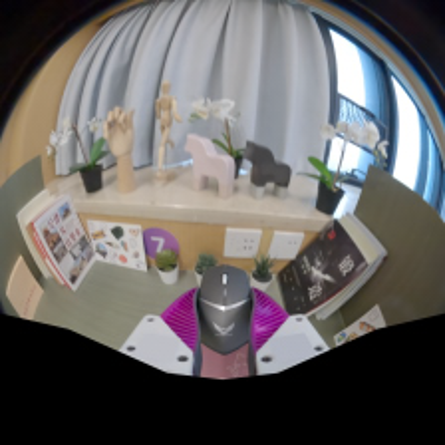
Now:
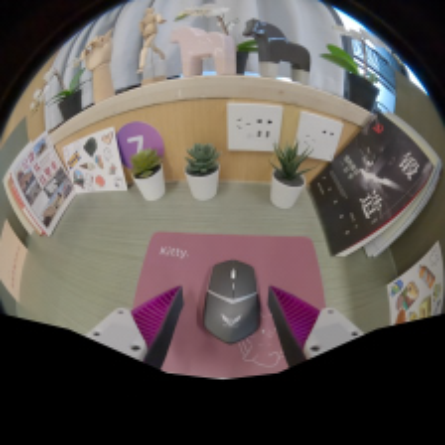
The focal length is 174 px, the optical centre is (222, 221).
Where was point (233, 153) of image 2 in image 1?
[226, 259]
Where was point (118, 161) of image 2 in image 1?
[141, 251]
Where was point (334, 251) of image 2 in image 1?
hidden
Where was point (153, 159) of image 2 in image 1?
[173, 259]
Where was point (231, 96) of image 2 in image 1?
[229, 223]
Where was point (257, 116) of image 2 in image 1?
[244, 237]
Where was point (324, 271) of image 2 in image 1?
hidden
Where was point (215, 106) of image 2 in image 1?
[217, 229]
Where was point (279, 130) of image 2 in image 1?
[258, 245]
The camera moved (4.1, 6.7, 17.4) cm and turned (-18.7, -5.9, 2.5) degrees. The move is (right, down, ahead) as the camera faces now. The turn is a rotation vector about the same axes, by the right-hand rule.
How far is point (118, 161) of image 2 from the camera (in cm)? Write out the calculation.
In image 1: (141, 251)
Lens distortion: too large to triangulate
Depth ≈ 30.4 cm
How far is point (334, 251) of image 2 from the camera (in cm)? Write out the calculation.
In image 1: hidden, so can't triangulate
Depth ≈ 23.5 cm
